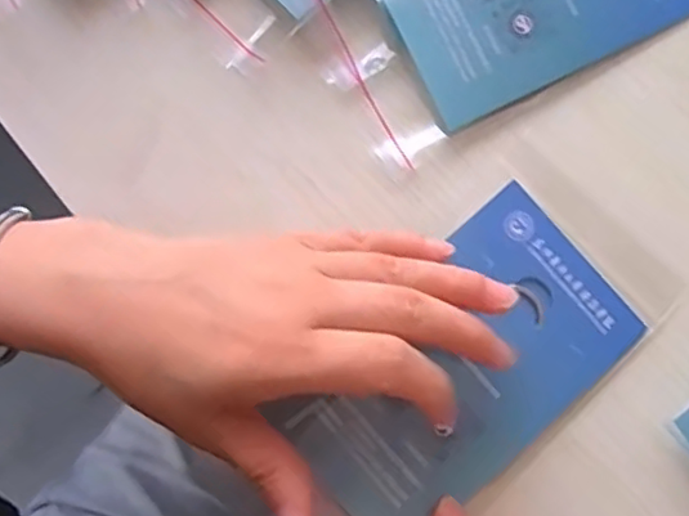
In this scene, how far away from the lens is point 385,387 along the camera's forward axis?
23.1cm

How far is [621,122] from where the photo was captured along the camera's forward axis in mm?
305

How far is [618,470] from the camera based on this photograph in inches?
11.15

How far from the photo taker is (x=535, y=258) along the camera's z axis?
289 millimetres

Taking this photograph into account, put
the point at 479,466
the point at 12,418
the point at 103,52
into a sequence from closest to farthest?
the point at 479,466 → the point at 103,52 → the point at 12,418

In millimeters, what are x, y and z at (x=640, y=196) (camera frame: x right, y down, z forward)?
(123, -26, 299)

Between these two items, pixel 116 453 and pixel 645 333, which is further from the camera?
pixel 116 453

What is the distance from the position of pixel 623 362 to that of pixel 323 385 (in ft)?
0.427

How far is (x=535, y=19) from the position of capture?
0.307m

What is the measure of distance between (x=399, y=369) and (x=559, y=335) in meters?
0.088

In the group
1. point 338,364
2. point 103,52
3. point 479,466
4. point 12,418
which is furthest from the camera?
point 12,418

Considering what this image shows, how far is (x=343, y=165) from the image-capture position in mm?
299

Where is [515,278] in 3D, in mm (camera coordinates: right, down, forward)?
(68, 8, 289)

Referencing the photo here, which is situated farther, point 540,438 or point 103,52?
point 103,52

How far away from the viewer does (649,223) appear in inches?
11.69

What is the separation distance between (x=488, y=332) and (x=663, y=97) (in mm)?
139

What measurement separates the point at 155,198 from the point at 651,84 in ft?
0.705

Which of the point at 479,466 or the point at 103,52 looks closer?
the point at 479,466

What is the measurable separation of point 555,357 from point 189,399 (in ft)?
0.465

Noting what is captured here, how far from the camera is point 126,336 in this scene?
0.811 ft

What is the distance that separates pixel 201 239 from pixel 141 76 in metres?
0.088

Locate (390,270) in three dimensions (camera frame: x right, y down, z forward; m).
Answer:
(0.016, 0.004, 0.255)

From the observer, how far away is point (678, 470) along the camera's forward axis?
282 mm
